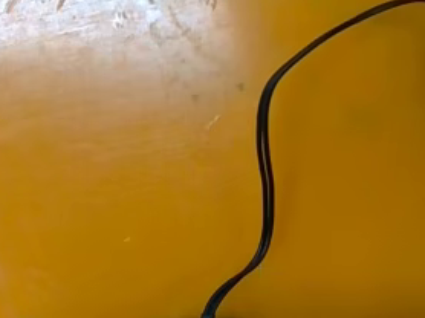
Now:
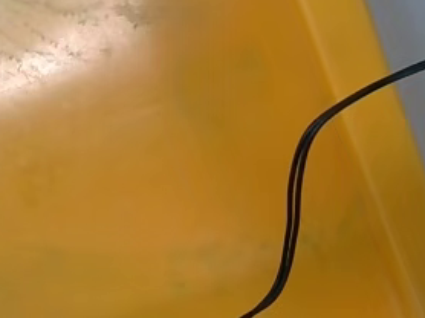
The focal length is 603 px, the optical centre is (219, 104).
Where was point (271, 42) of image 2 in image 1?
out of view
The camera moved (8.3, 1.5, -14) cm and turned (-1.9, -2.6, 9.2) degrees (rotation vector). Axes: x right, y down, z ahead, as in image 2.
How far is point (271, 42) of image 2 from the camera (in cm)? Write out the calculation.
In image 1: out of view, so can't triangulate
Depth ≈ 22.7 cm
